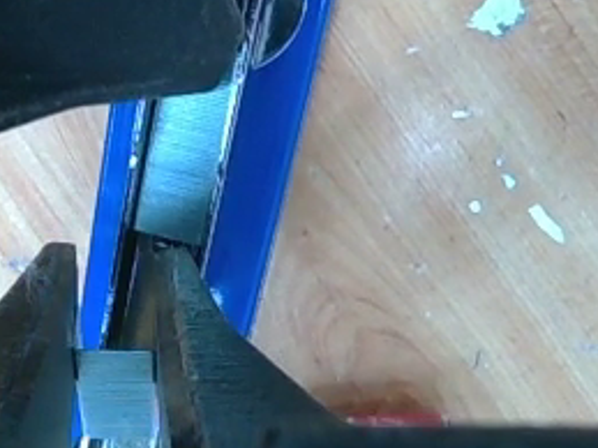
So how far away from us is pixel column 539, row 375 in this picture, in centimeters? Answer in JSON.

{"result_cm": 18.8}

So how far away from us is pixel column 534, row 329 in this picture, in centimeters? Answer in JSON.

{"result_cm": 18.5}

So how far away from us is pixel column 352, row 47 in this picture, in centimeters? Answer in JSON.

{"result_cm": 16.8}

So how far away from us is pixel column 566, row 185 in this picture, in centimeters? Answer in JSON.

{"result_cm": 17.5}

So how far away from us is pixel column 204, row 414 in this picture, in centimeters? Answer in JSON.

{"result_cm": 8.2}

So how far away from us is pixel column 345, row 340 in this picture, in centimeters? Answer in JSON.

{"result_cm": 18.8}

